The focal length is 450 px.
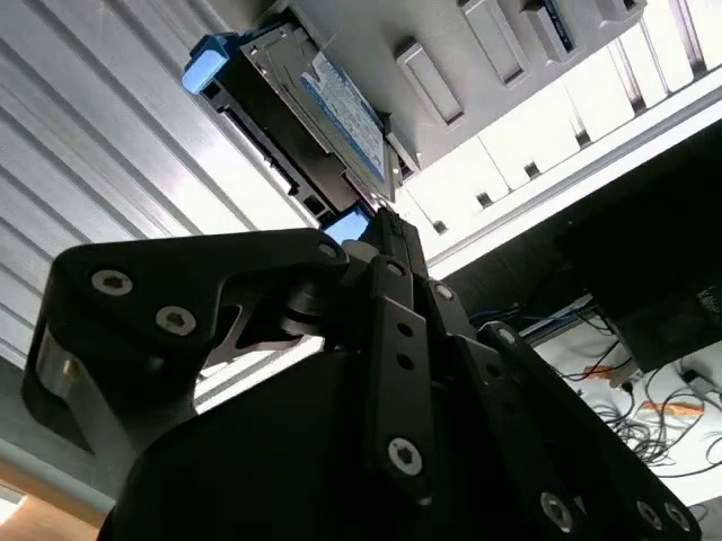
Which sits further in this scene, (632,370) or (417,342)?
(632,370)

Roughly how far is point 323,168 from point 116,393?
11.7 centimetres

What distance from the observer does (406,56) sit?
0.27 metres

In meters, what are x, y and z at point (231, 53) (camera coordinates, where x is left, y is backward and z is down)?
(0.042, -0.146, -0.071)

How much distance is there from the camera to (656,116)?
0.30 meters

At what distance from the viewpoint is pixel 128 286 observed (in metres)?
0.07

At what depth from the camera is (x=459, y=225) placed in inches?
13.82

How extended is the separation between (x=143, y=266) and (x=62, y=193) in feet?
1.07

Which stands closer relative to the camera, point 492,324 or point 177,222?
point 492,324

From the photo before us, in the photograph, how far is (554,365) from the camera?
1.34m

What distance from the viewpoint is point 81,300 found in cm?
6.9

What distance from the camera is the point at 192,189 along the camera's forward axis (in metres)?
0.34

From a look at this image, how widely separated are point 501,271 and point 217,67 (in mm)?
1234

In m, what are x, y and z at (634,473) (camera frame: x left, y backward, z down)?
(-0.053, -0.085, 0.040)

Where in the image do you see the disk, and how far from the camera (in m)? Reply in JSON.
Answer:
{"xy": [328, 113], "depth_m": 0.189}

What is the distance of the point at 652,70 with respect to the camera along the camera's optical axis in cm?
28.7

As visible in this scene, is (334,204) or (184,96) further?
(184,96)
